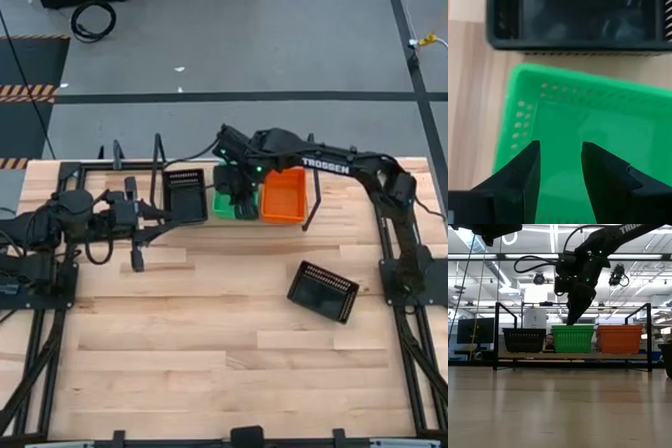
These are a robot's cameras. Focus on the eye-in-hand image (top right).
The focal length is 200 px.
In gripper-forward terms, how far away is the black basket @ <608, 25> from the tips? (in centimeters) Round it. 13
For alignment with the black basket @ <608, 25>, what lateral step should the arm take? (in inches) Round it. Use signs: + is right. 2
